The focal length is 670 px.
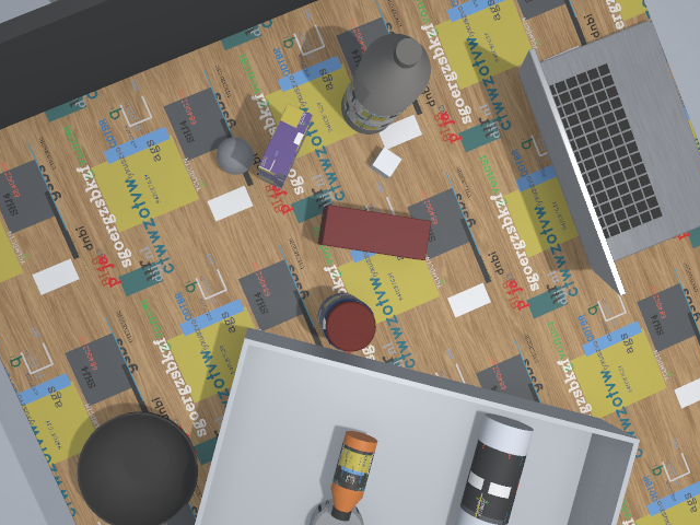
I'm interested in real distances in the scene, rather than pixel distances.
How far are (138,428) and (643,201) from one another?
34.89 inches

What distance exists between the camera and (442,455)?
109.6cm

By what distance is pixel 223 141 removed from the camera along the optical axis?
100.2cm

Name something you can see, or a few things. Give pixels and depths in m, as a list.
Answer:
- laptop (619,146): 1.105 m
- bottle (351,473): 1.005 m
- block (374,232): 0.982 m

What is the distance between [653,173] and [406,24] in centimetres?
46.8

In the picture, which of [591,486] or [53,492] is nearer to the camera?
[591,486]

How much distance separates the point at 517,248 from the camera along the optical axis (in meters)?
1.103

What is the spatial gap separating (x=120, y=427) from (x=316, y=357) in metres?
0.336

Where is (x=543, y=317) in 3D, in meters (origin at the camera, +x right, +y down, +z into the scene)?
(0.315, 0.090, 1.112)

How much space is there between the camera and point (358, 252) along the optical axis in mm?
1072

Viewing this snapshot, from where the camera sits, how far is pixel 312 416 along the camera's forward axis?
1.069 meters

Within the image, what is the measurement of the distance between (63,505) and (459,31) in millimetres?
1733

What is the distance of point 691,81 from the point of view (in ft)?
7.011

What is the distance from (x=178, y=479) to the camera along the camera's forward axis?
1.034 meters

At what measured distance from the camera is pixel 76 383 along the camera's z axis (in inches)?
40.39

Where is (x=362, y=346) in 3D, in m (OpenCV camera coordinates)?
(0.017, 0.118, 0.944)

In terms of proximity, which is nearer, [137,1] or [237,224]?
[137,1]

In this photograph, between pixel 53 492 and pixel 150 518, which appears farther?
pixel 53 492
